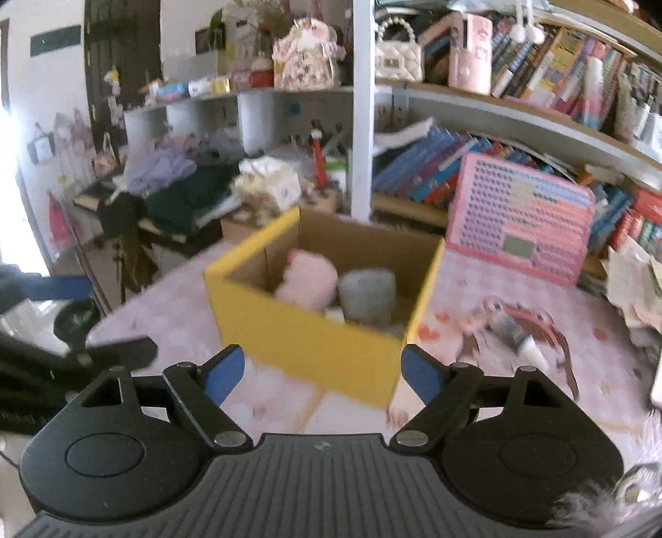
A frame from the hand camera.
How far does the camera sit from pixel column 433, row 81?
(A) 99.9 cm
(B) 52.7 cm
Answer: (B)
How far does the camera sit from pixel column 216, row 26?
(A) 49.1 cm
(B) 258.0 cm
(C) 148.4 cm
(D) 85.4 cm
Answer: (D)
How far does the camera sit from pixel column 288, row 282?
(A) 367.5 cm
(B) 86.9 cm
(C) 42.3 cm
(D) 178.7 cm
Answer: (C)
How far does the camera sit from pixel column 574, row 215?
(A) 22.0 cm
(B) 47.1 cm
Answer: (B)
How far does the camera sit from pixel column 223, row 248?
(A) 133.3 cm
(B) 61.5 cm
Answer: (B)
